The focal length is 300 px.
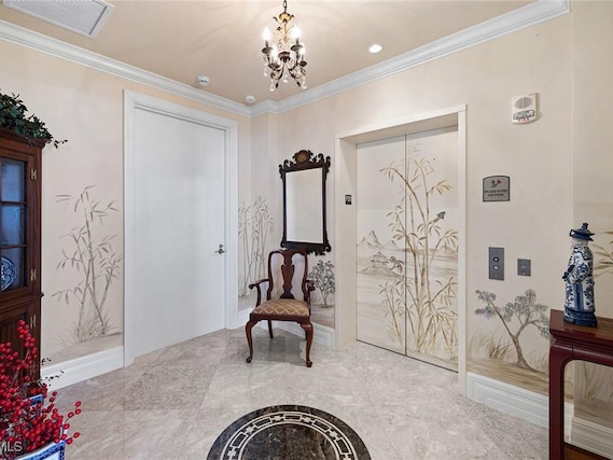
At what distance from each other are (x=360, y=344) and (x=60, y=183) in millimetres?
3095

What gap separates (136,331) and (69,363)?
548 millimetres

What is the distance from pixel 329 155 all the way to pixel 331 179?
251 mm

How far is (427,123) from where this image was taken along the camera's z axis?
254 centimetres

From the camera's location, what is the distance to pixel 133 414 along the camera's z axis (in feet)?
6.44

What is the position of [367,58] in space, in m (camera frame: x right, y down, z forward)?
(0.52, -1.48, 2.60)

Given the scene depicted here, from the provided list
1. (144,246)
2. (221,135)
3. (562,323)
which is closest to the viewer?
(562,323)

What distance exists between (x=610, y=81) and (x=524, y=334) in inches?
62.7

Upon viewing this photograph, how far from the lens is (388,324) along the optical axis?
3007mm

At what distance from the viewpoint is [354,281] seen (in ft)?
10.5

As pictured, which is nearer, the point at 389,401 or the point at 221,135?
the point at 389,401

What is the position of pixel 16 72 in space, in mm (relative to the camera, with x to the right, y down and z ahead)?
(-2123, -1151, 2085)

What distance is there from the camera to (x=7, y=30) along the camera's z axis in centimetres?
202

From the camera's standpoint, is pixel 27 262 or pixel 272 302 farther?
pixel 272 302

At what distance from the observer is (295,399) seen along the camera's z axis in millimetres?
2180

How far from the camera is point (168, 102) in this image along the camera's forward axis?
2.96 m

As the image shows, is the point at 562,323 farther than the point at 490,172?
No

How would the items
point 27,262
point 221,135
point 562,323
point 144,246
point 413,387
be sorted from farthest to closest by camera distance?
point 221,135 > point 144,246 > point 413,387 > point 27,262 > point 562,323

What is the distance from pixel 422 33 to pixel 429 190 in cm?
122

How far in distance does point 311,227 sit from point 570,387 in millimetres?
2288

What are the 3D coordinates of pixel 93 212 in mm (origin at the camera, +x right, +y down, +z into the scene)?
(-1826, -147, 2465)

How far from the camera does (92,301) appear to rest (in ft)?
8.11

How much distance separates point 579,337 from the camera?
4.69ft
